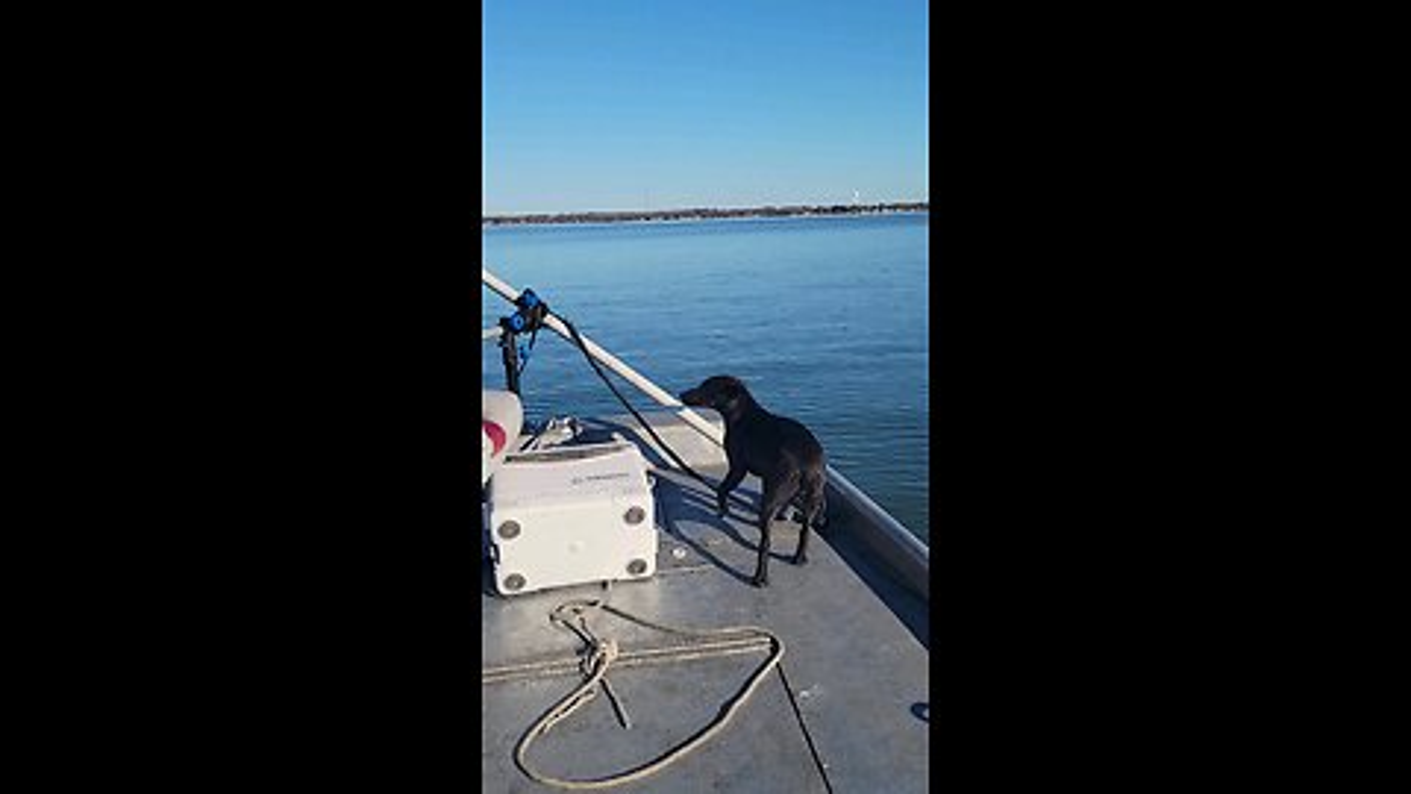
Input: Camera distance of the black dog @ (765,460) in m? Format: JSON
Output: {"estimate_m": 3.31}
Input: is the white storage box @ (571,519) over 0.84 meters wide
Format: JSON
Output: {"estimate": false}
